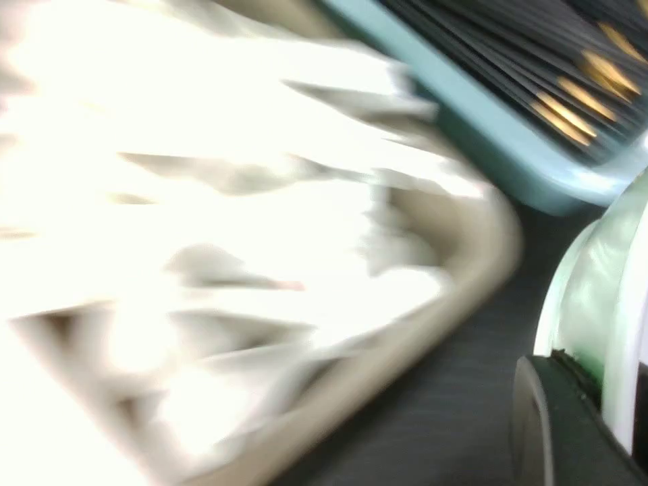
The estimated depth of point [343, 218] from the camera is 0.297 meters.
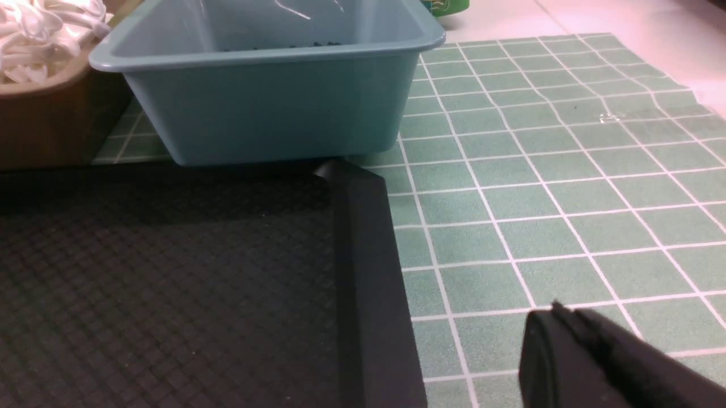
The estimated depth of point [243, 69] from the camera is 0.325 meters.
